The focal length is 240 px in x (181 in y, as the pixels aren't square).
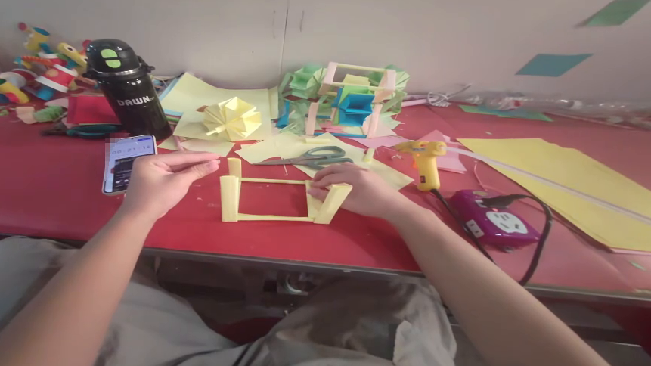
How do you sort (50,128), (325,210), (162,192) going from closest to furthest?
(162,192), (325,210), (50,128)

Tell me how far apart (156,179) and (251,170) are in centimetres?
19.0

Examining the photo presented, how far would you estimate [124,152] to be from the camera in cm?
31.9

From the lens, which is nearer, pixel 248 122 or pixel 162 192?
pixel 162 192

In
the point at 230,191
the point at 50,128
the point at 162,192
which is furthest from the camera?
the point at 50,128

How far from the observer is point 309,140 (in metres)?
0.49

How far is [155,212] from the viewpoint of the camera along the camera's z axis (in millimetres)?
226

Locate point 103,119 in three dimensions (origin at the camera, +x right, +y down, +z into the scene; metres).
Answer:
(-0.491, -0.181, 0.403)

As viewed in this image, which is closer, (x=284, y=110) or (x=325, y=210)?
(x=325, y=210)

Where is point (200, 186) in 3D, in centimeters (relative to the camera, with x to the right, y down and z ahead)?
(-20.2, 1.2, 35.6)

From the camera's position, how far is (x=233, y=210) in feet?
1.00

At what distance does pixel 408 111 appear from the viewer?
701 millimetres

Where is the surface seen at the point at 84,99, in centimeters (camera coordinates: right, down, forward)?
(-50.7, -23.1, 36.4)

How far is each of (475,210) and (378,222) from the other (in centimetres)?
14.0

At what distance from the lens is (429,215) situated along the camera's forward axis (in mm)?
341

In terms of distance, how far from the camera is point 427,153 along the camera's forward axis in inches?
16.88

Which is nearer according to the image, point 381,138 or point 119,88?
point 119,88

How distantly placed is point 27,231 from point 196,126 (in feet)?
1.16

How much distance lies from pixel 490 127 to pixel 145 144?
2.655ft

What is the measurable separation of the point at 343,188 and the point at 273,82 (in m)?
0.52

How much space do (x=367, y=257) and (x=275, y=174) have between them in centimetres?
20.3

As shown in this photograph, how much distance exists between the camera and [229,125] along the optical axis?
1.354ft

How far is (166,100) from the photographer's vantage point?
48.1 centimetres
